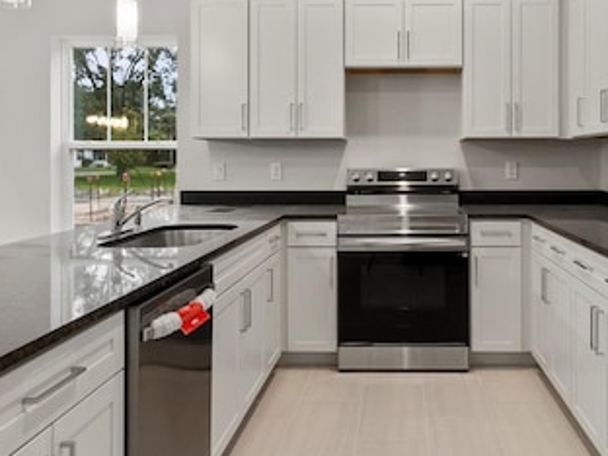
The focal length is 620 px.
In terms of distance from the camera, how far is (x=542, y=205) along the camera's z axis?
3.94 metres

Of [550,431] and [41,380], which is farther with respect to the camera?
[550,431]

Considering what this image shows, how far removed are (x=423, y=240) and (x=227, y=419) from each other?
149cm

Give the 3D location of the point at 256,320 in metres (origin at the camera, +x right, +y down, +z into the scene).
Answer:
(-0.21, 0.44, 3.14)

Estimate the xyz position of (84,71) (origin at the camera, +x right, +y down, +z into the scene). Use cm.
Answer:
(-153, -113, 455)

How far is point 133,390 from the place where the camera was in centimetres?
171

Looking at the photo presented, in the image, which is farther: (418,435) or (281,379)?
(281,379)

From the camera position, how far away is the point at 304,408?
3240 mm

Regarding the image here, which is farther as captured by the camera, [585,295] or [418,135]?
[418,135]

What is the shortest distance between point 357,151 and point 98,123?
6.18ft

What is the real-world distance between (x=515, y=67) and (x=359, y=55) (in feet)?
3.20

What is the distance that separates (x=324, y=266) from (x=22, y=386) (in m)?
2.55

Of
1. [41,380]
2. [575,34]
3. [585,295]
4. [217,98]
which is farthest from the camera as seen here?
[217,98]

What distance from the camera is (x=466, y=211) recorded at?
3.73 meters

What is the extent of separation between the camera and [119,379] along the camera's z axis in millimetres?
1675

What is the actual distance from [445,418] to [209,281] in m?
1.45

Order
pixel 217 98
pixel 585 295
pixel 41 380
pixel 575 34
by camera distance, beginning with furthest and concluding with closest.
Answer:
pixel 217 98, pixel 575 34, pixel 585 295, pixel 41 380

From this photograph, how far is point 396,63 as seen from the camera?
146 inches

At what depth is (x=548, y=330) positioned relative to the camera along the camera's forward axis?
10.2 feet

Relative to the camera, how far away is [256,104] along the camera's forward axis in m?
3.91

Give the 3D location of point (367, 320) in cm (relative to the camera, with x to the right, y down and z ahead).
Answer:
(38, 53, 364)

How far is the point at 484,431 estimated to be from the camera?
9.35ft

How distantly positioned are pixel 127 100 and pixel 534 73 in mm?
2833
